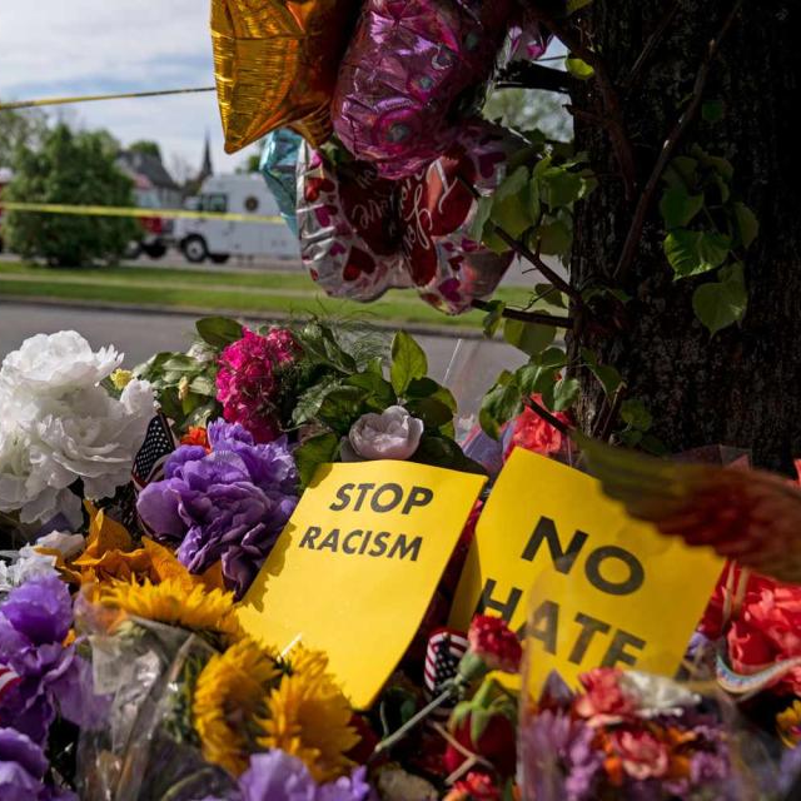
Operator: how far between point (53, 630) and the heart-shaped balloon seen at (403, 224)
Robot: about 1.32 m
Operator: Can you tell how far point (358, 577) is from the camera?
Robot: about 2.45 m
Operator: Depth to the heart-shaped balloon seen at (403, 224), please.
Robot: about 3.28 m
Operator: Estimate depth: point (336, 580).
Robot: about 2.47 m
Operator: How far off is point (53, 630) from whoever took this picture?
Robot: about 2.31 m
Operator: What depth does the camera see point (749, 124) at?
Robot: about 2.68 m
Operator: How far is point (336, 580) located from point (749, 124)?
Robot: about 1.03 m
